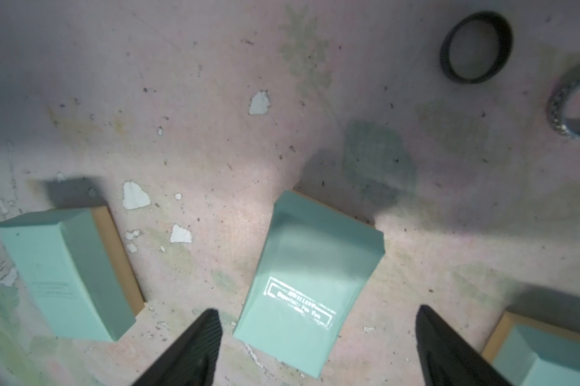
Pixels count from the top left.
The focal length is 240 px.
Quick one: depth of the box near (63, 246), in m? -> Maybe 0.133 metres.
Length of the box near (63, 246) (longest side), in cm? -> Somewhere around 8.2 centimetres.
